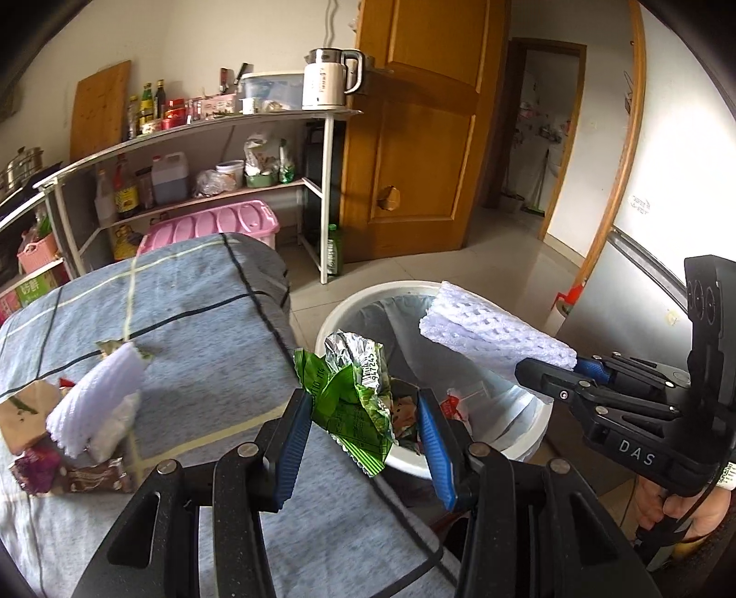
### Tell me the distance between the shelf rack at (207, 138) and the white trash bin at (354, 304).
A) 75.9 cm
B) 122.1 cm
B)

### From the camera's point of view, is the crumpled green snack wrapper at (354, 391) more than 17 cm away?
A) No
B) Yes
A)

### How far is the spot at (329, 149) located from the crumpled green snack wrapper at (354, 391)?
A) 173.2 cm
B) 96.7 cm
B)

